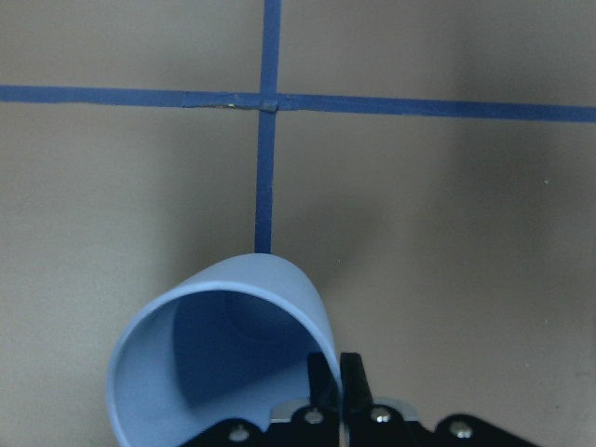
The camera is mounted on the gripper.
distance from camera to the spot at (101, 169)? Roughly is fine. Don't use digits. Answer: Ten inches
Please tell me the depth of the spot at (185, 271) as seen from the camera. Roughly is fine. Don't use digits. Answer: Ten inches
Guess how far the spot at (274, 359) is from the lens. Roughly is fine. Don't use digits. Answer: Nine inches
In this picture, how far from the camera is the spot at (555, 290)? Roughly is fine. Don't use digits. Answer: Eleven inches
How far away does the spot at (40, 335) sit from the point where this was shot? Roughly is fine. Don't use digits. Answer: Ten inches
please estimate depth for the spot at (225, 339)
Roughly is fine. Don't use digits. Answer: Nine inches
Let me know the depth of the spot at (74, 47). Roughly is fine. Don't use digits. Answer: Ten inches
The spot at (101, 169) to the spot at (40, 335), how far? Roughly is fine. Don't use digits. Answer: Four inches
